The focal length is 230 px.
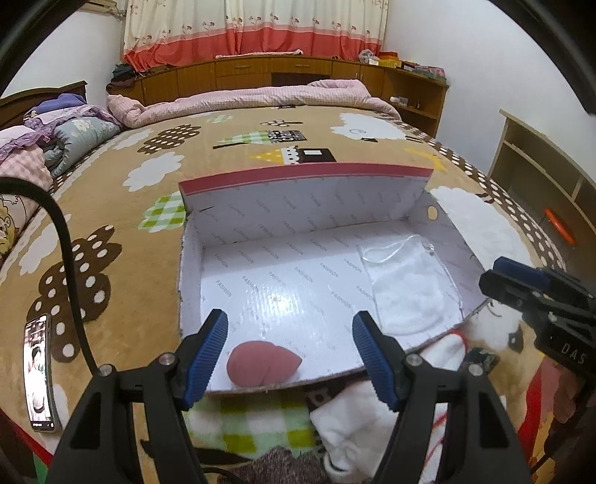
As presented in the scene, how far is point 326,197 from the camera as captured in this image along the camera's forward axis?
0.233m

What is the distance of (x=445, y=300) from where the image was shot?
0.201m

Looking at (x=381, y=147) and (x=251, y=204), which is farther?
(x=381, y=147)

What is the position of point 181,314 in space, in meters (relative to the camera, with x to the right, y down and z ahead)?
(-0.077, 0.043, 0.148)

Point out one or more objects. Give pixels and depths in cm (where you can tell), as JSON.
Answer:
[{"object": "phone", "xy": [38, 372]}, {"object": "pink sponge", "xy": [262, 363], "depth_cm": 14.1}, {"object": "pink quilt", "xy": [241, 100], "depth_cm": 83.3}, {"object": "green checked cloth", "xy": [260, 420], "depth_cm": 14.0}, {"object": "open white cardboard box", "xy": [298, 209], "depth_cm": 23.9}]

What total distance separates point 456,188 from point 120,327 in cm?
62.2

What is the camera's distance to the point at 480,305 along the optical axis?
0.516 ft

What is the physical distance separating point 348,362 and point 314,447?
7.9 cm

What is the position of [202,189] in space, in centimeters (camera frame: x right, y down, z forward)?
(-7.7, -5.9, 18.8)

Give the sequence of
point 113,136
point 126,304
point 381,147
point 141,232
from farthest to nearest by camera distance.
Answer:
1. point 113,136
2. point 381,147
3. point 141,232
4. point 126,304

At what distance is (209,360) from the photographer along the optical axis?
8.5cm

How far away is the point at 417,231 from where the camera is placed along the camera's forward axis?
0.272 meters

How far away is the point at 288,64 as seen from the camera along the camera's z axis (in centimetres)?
163.4

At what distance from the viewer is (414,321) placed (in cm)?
19.1

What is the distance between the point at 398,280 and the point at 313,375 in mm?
130

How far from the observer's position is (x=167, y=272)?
229mm

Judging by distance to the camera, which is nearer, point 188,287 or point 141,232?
point 188,287

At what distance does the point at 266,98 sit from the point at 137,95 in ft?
5.896
